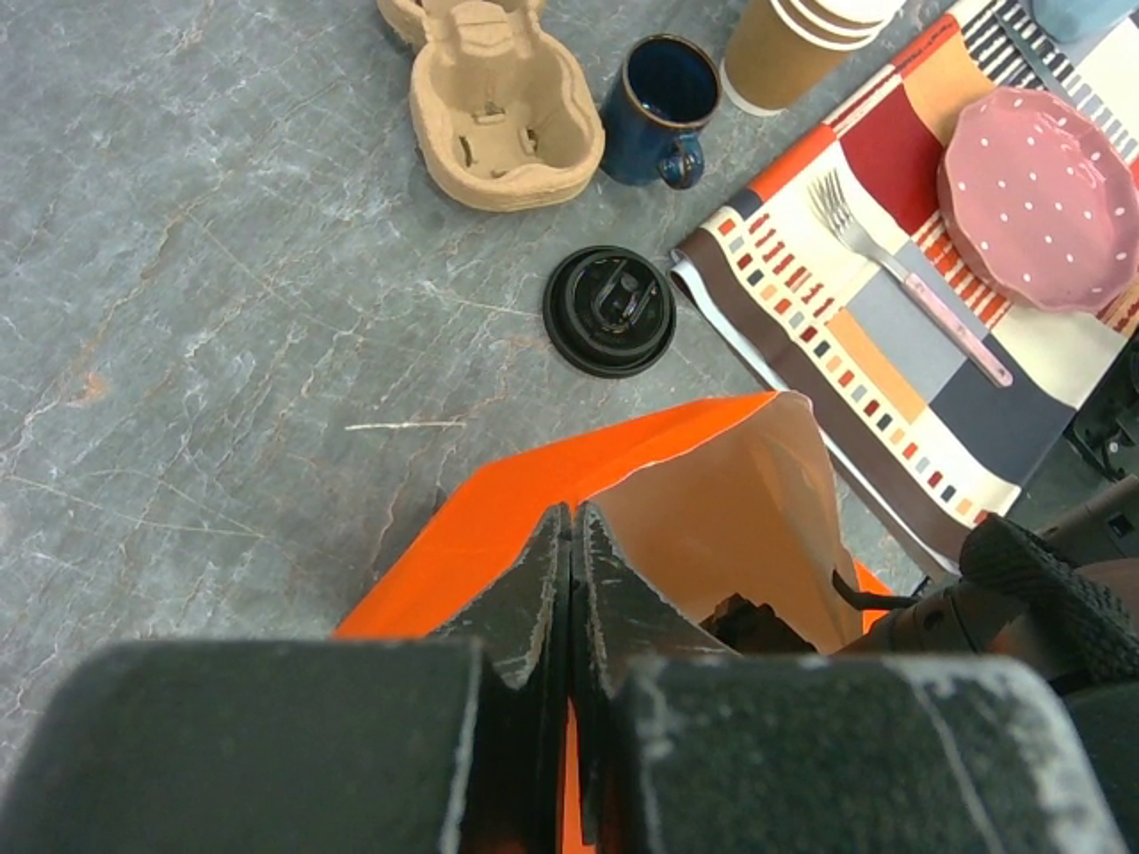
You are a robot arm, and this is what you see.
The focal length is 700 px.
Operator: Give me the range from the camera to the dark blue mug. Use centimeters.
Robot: approximately 45.2 cm
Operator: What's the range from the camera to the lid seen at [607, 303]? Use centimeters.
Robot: approximately 44.6 cm
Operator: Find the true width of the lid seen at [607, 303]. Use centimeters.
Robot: approximately 8.8 cm
